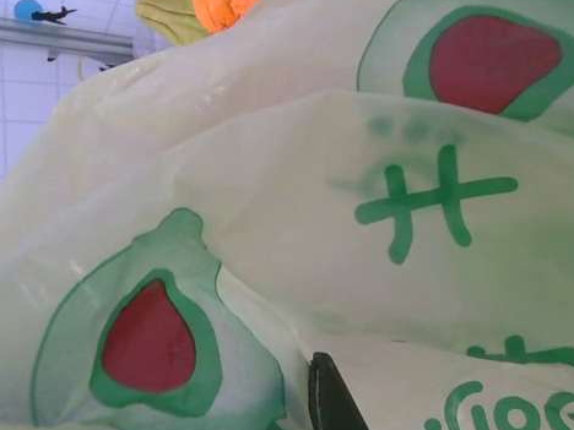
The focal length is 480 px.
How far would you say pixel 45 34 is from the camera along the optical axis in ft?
2.649

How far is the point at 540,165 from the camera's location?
0.152 meters

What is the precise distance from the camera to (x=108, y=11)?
78.6 cm

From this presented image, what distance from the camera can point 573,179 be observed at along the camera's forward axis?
147 mm

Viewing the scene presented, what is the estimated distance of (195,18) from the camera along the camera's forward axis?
1.342 feet

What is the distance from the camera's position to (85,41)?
0.841 m

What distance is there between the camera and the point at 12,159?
2.559 feet

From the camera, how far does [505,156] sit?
0.156 metres

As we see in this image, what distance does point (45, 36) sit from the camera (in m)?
0.807
